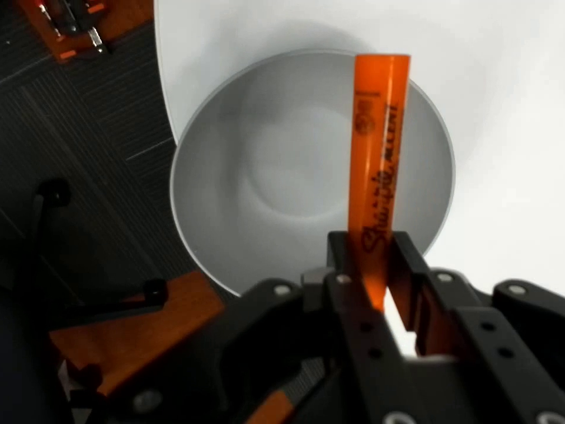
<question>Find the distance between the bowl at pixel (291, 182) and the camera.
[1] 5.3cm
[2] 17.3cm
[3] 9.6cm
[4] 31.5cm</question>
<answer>4</answer>
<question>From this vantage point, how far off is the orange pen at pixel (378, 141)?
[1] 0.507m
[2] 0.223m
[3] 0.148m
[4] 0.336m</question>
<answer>3</answer>
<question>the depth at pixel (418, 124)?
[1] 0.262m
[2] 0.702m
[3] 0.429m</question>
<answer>1</answer>
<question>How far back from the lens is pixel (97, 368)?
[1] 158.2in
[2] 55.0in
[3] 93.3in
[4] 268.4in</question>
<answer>2</answer>
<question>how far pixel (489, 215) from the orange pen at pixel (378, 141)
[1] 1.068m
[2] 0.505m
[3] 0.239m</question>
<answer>3</answer>
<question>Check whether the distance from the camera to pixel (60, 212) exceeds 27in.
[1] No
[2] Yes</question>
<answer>2</answer>
